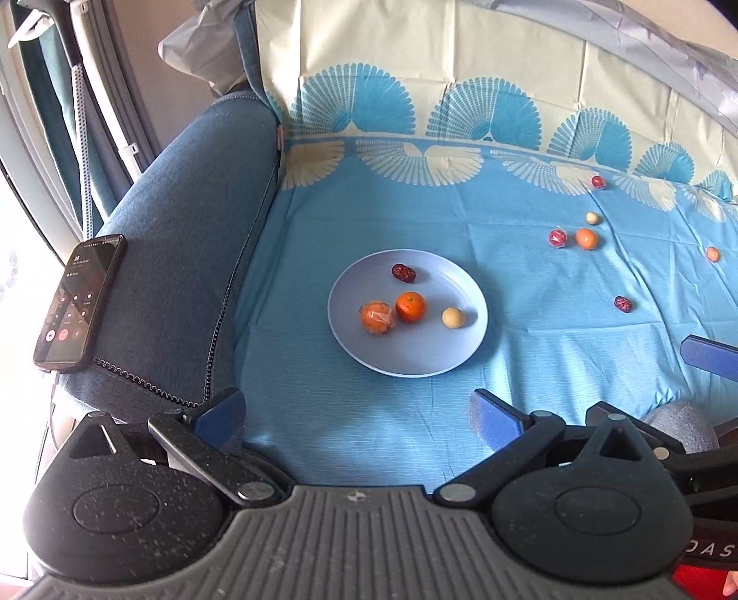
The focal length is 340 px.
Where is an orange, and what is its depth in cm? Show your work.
Pixel: (411, 305)
Edges: (404, 293), (417, 320)
Size in the image = sqrt((417 - 404)^2 + (320 - 293)^2) = 30 px
Actual size: about 3.7 cm
Depth = focal length * actual size / size in the image = 340 * 3.7 / 30 = 41.9 cm
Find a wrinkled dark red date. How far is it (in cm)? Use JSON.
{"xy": [401, 272], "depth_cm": 44.8}
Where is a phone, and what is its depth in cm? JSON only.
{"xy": [75, 313], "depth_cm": 23.6}
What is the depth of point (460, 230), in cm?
52.4
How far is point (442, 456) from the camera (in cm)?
31.9
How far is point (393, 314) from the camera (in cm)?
39.4
